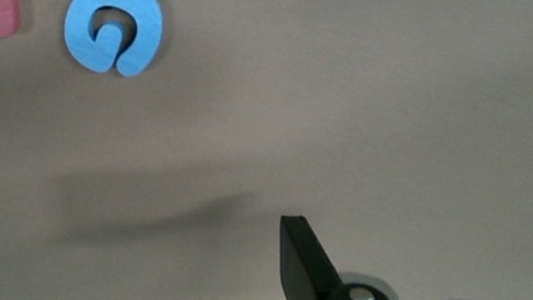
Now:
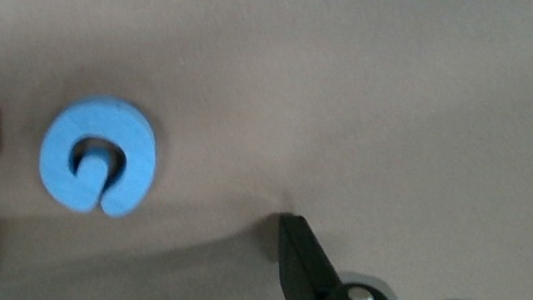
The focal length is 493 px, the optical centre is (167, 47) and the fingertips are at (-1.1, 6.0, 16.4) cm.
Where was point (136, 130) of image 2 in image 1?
[145, 0]
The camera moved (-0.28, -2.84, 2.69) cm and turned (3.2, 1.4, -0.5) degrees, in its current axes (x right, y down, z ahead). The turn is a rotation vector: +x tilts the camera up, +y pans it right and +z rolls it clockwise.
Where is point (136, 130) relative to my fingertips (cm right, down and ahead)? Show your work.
In image 1: (145, 0)
Lens distortion: small
Without the rotation = (145, 0) rotated by (-3.2, -1.4, 0.5) degrees = (133, 27)
Shift in y = 27 - 130 = -103 px
Pixels from centre = 27 - 47 = -20 px
Depth = (focal length * move down - pixels from centre * move ahead) / shift = (493 * (-2.84) - (-20) * 2.69) / (-103) = (-1400.12 - (-53.8)) / (-103) = -1346.32 / (-103) = 13.1 cm
Right of the camera = (x - centre x) * depth / focal length = (136 - 167) * 13.1 / 493 = -0.8 cm
Down from the camera = (y - centre y) * depth / focal length = (130 - 47) * 13.1 / 493 = 2.2 cm
Offset = (right, down, depth) - fingertips = (-0.8, 2.2, 13.1) - (-1.1, 6.0, 16.4) = (0.3, -3.8, -3.3) cm
Between the fingers? no
